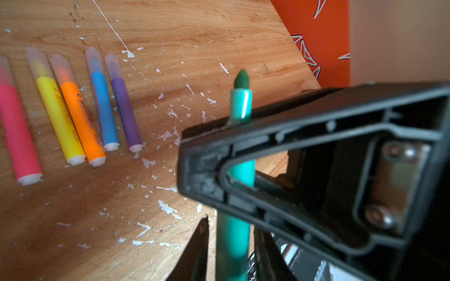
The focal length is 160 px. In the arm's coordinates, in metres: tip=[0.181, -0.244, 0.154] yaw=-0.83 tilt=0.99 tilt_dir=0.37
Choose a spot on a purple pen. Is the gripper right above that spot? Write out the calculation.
Purple pen: pixel (129, 121)
Where the gripper would land: (227, 226)
Error right in the image ≈ -0.075 m
Error up in the image ≈ 0.108 m
Image right, in the arm's axes = (cos(yaw), sin(yaw)) = (cos(-0.83), sin(-0.83)) = (0.675, -0.738)
Image up, in the arm's axes = (-sin(yaw), cos(yaw)) = (0.738, 0.675)
Move = error right * image right + error up * image up = -0.075 * (0.675, -0.738) + 0.108 * (0.738, 0.675) = (0.029, 0.128) m
Target = tip + move = (0.181, -0.244) + (0.029, 0.128) = (0.210, -0.116) m
Distance to move = sqrt(0.029^2 + 0.128^2) = 0.131 m
Lined up (within 0.02 m)? 0.131 >= 0.02, so no
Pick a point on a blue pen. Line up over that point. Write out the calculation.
Blue pen: pixel (92, 54)
Where the gripper would land: (227, 226)
Error right in the image ≈ -0.134 m
Error up in the image ≈ 0.186 m
Image right, in the arm's axes = (cos(yaw), sin(yaw)) = (cos(-0.83), sin(-0.83)) = (0.675, -0.738)
Image up, in the arm's axes = (-sin(yaw), cos(yaw)) = (0.738, 0.675)
Move = error right * image right + error up * image up = -0.134 * (0.675, -0.738) + 0.186 * (0.738, 0.675) = (0.047, 0.224) m
Target = tip + move = (0.181, -0.244) + (0.047, 0.224) = (0.228, -0.020) m
Distance to move = sqrt(0.047^2 + 0.224^2) = 0.229 m
Already lined up (within 0.02 m)? 0.229 >= 0.02, so no
